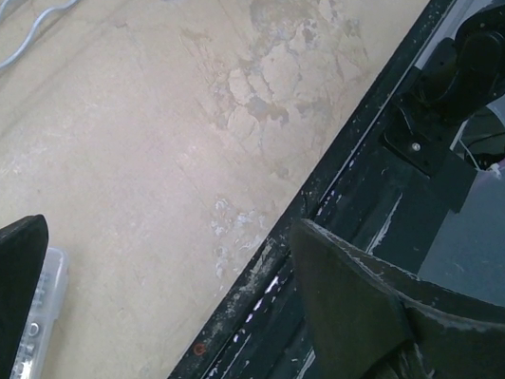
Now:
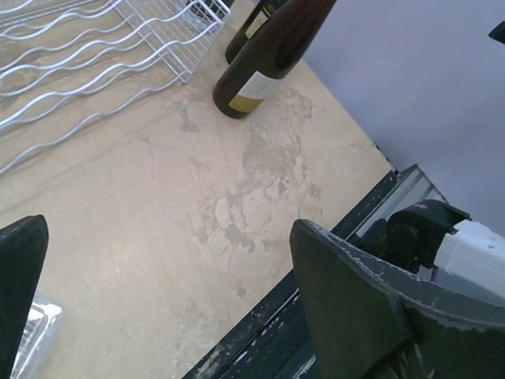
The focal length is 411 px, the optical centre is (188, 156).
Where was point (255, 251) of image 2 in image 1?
[290, 120]
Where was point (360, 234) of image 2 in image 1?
[420, 65]
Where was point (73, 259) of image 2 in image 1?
[71, 190]
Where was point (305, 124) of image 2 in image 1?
out of view
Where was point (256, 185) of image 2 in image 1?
[275, 41]
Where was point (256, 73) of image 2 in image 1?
out of view
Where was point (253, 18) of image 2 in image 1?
out of view
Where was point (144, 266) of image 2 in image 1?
[157, 174]
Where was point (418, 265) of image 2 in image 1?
out of view
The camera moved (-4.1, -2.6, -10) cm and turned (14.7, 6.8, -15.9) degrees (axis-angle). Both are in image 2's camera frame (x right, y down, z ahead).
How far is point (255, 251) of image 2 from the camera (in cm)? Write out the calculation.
Match in image 1: (290, 120)
Lens distortion: small
Without the rotation = (290, 120) rotated by (-14.7, -6.8, 15.9) degrees = (232, 247)
Shift in x = 232 - 255 = -23 px
Pixels from centre = 232 - 188 = 44 px
Depth = (focal length * move right - pixels from centre * move ahead) / shift = (411 * (-4.1) - 44 * (-10)) / (-23) = (-1685.1 - (-440)) / (-23) = -1245.1 / (-23) = 54.1 cm
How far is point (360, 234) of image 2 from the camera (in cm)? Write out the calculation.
Match in image 1: (420, 65)
Lens distortion: small
Without the rotation = (420, 65) rotated by (-14.7, -6.8, 15.9) degrees = (360, 229)
Shift in y = 229 - 234 = -5 px, too small to triangulate
Estimated depth ≈ 64.9 cm
